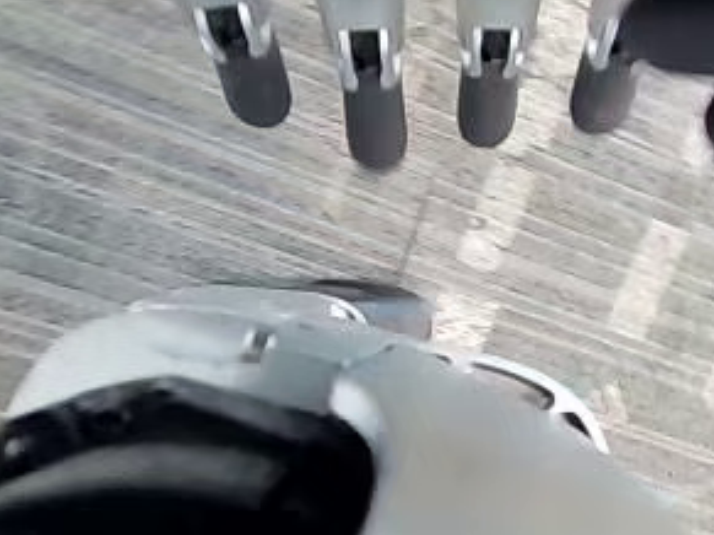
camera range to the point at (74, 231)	66.9 centimeters.
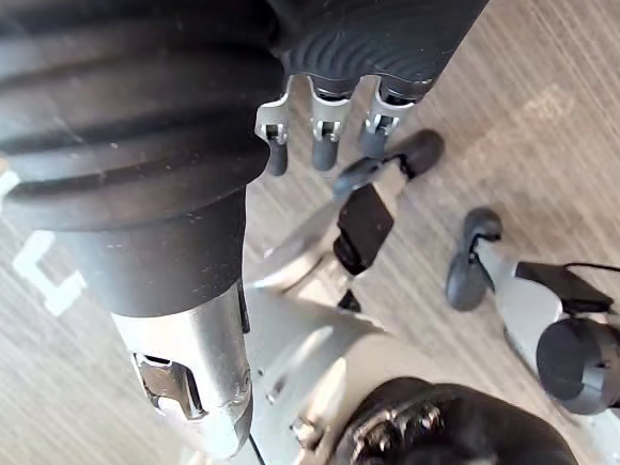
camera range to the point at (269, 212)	64.1 centimeters.
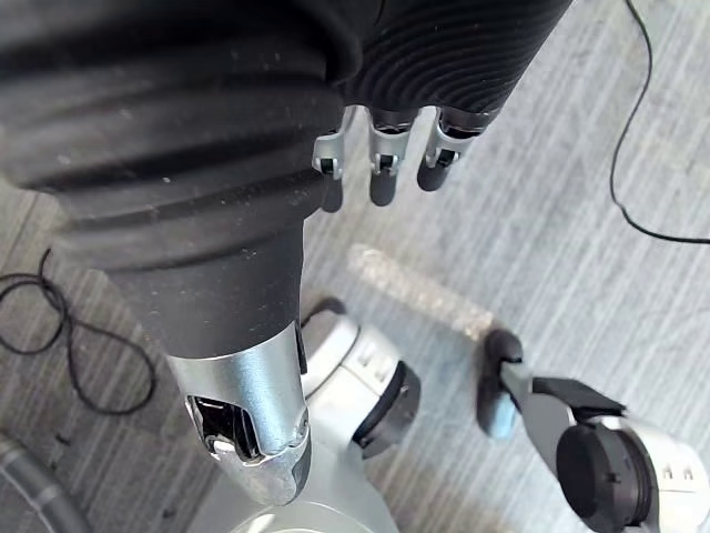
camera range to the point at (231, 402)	7.9 centimeters.
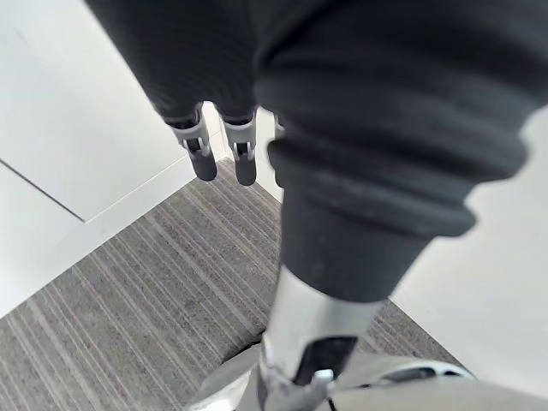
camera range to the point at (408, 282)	53.8 centimeters.
